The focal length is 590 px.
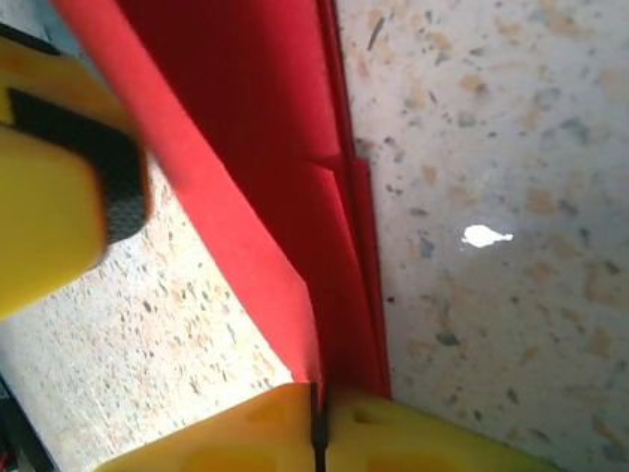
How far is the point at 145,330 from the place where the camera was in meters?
0.158

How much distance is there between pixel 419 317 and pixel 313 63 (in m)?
0.034

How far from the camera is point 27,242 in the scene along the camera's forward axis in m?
0.069

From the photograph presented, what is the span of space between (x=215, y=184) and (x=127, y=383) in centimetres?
11.9

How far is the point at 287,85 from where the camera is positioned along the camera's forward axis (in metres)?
0.073

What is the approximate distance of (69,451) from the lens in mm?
309

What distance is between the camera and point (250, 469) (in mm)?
72

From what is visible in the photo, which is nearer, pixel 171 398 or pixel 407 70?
pixel 407 70

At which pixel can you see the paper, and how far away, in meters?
[223,29], 0.075 meters

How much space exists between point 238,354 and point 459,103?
0.076 m

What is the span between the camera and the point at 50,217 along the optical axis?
7.0 centimetres

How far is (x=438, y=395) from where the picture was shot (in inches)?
3.04

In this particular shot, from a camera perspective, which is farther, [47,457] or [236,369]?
[47,457]

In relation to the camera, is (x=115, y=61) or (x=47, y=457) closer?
(x=115, y=61)

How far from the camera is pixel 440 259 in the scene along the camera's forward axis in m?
0.069

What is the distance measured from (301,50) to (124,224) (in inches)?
1.52

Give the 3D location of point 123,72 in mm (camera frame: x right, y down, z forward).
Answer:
(-32, -28, 96)

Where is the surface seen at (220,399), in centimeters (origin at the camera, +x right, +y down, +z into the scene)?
(-2.1, 3.6, 13.3)
